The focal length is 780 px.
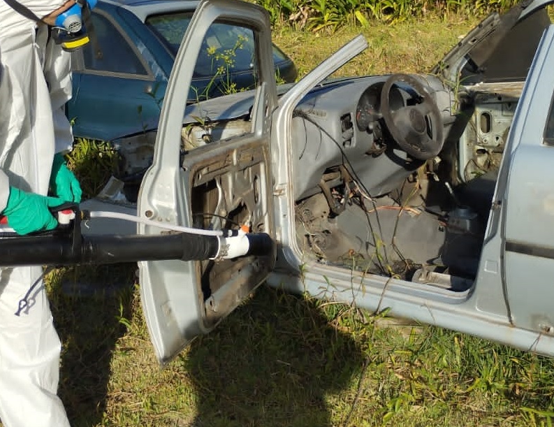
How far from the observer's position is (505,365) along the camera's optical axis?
342 centimetres

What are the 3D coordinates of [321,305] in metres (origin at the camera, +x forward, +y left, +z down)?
(3.81, -0.22, 0.45)

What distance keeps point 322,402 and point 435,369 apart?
1.78 ft

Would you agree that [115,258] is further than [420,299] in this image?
No

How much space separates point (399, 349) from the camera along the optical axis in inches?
144

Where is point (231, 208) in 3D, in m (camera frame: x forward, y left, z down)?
(3.35, 0.19, -0.02)

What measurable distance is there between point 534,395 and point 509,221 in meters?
0.88

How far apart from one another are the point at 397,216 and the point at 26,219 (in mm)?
2415

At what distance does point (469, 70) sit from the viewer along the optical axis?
4650 mm

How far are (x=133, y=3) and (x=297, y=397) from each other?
12.5 ft

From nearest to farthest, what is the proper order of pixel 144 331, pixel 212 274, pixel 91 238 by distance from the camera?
1. pixel 91 238
2. pixel 212 274
3. pixel 144 331

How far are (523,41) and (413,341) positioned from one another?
192 cm

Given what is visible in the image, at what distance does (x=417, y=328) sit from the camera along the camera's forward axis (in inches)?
145

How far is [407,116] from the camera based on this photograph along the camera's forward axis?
13.8ft

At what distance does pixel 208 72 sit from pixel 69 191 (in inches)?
109

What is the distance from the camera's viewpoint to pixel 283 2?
30.2 ft

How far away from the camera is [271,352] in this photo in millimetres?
3891

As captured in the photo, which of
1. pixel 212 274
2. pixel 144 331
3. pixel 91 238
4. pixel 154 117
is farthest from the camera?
pixel 154 117

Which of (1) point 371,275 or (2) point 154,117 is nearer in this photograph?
(1) point 371,275

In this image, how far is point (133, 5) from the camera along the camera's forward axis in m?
6.11

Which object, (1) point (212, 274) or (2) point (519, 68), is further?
(2) point (519, 68)

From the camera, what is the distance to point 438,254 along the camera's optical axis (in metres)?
4.14

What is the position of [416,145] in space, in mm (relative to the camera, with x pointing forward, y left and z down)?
(4222, -758, -371)
